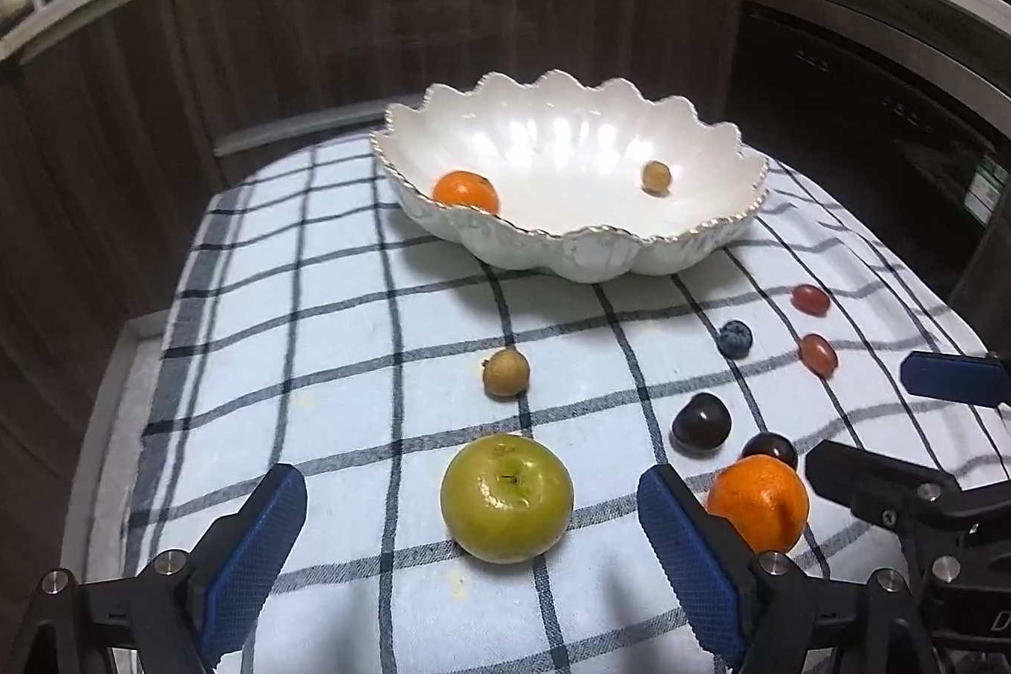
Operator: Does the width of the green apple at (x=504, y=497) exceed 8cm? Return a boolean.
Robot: false
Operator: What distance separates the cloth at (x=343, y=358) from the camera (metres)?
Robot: 0.242m
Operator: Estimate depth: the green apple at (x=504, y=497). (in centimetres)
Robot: 14.4cm
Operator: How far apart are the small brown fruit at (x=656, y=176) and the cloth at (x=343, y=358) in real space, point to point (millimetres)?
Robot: 272mm
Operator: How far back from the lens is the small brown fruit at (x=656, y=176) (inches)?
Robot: 12.9in
